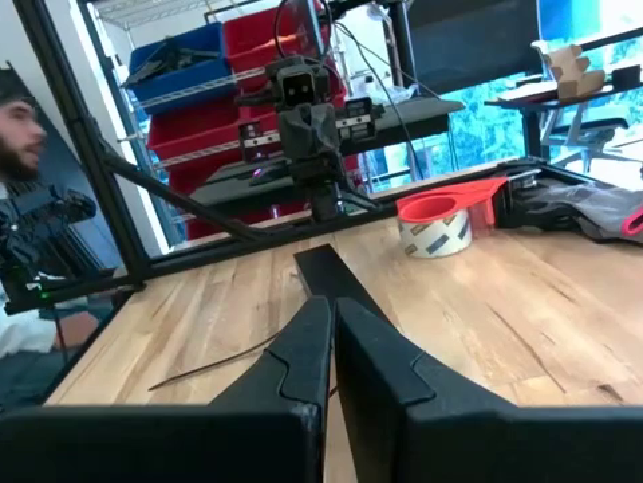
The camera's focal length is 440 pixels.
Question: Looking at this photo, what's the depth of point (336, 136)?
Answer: ~58.4 cm

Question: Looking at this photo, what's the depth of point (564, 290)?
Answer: ~43.7 cm

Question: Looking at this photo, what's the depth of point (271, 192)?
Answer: ~109.8 cm

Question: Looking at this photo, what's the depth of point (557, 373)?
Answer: ~33.8 cm

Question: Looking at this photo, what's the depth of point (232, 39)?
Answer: ~215.5 cm

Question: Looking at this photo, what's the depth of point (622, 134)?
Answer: ~293.1 cm

